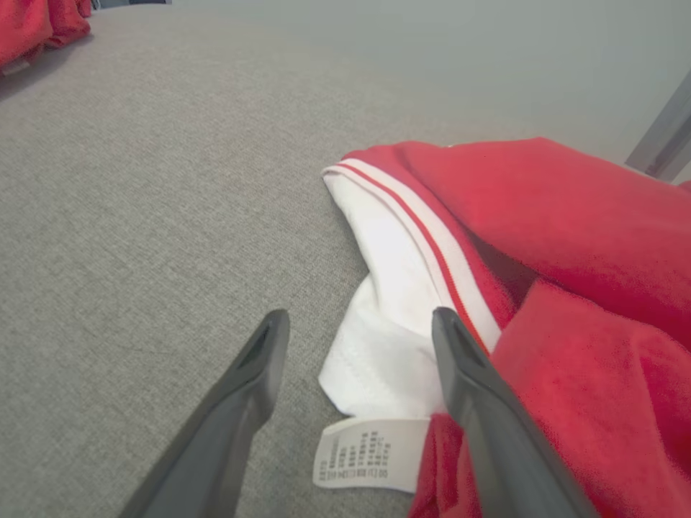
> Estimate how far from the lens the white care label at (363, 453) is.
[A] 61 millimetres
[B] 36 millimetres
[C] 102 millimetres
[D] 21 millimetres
C
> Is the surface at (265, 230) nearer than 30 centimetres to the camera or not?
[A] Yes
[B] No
A
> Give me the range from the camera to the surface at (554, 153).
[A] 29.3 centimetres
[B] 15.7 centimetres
B
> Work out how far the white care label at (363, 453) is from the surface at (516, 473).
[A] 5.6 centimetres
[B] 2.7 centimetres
A
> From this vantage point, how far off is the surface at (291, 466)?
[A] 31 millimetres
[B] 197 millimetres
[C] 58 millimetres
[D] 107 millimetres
D
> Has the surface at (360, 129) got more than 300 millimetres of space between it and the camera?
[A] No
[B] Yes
A
